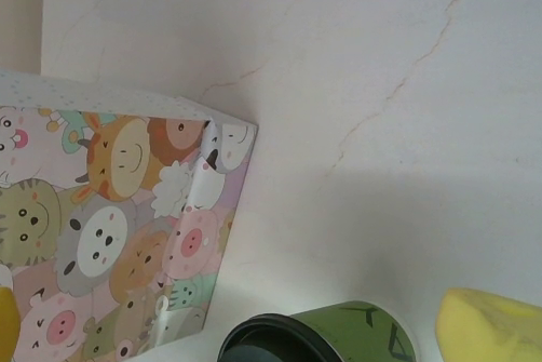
Q: how far are the fingertips from the coffee at pixel column 342, row 358 in centimeters? Round it. Write numbers in words.
Answer: Fourteen centimetres.
What is the forward (approach-axis) distance from the jaw tips to the cartoon-animal bag at pixel column 63, row 224 in centimeters? Round it. Write numbers in words.
Answer: Fourteen centimetres.
what sideways move puts the gripper in line with the cartoon-animal bag at pixel column 63, row 224 in centimeters? Round it. Write numbers in words.
Answer: Left: ten centimetres.
